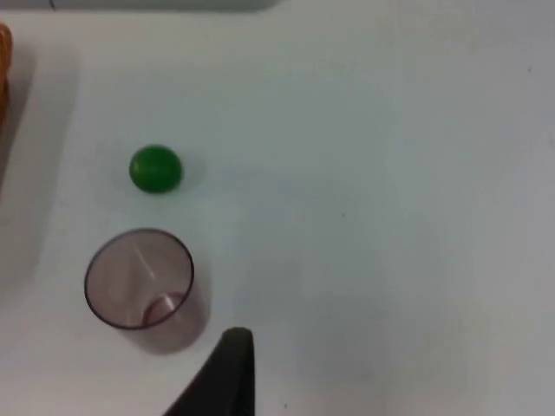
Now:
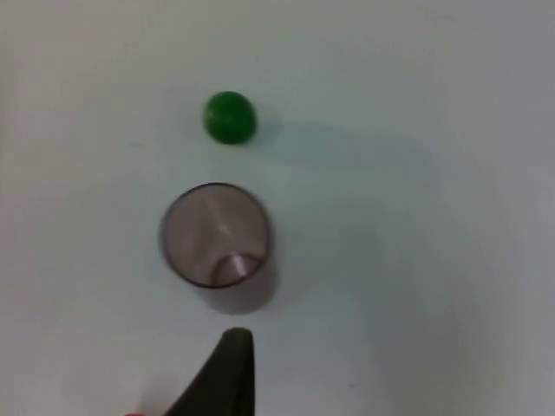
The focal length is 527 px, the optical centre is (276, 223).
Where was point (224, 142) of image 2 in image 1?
[150, 192]
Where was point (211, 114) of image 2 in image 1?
[136, 167]
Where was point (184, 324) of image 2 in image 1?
[119, 369]
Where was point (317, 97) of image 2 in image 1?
[237, 145]
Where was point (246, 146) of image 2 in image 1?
[172, 193]
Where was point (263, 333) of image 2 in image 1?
[197, 370]
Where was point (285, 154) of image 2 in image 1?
[210, 199]
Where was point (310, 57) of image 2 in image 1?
[228, 109]
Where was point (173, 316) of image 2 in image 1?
[108, 363]
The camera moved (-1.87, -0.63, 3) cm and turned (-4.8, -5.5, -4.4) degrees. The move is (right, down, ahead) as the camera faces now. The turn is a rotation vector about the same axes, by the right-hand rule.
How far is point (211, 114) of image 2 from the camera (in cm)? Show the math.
In image 1: (136, 167)
Lens distortion: small
Corrected for the turn = (136, 167) rotated by (4.8, 5.5, 4.4) degrees = (194, 115)
Disparity in x = 194 − 211 = -17 px
Pixels from centre = 194 − 276 = -82 px
Depth = (focal length × move right − pixels from centre × move ahead) / disparity = (527 × (-1.87) − (-82) × 3) / (-17) = (-985.49 − (-246)) / (-17) = -739.49 / (-17) = 43.5 cm
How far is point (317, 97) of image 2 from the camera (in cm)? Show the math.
In image 1: (237, 145)
Lens distortion: small
Corrected for the turn = (237, 145) rotated by (4.8, 5.5, 4.4) degrees = (295, 99)
Disparity in x = 295 − 317 = -22 px
Pixels from centre = 295 − 276 = 19 px
Depth = (focal length × move right − pixels from centre × move ahead) / disparity = (527 × (-1.87) − 19 × 3) / (-22) = (-985.49 − 57) / (-22) = -1042.49 / (-22) = 47.4 cm
